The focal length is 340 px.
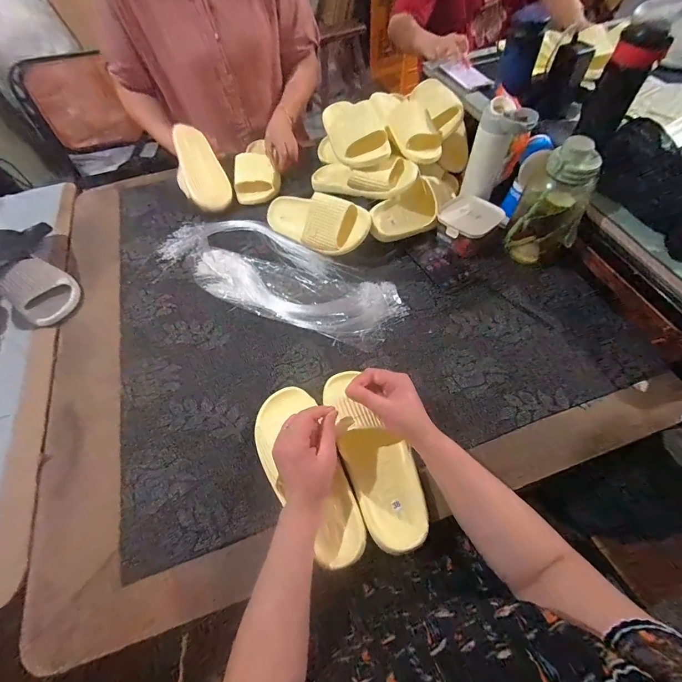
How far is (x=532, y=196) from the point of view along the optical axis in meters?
0.65

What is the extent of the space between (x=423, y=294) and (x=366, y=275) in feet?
0.40

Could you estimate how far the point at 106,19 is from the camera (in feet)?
2.54

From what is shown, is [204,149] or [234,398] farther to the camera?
[204,149]

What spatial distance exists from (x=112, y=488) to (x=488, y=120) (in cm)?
85.9

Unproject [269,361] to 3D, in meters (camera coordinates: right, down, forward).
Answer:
(-0.122, 0.036, 0.589)

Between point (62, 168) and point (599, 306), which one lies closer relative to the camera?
point (599, 306)

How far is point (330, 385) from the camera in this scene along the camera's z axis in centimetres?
54.8

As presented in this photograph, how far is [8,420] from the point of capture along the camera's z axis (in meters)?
0.58

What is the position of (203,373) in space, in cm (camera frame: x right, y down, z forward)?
(-23.4, 5.5, 58.7)

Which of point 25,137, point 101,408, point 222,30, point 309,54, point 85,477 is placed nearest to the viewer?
point 85,477

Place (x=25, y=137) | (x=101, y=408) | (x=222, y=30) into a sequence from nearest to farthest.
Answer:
1. (x=101, y=408)
2. (x=222, y=30)
3. (x=25, y=137)

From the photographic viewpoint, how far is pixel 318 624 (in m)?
0.42

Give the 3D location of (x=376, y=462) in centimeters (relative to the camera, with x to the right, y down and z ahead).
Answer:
(4.9, 16.9, 48.0)

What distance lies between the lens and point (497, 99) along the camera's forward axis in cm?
60.7

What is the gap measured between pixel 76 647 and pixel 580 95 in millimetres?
1261

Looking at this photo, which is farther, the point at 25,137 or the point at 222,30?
the point at 25,137

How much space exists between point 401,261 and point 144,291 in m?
0.52

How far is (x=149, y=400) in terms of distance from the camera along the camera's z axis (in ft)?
1.84

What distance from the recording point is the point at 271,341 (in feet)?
1.99

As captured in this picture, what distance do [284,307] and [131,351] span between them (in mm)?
280

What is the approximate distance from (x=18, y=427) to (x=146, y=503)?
26.6cm

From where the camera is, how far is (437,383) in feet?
1.86
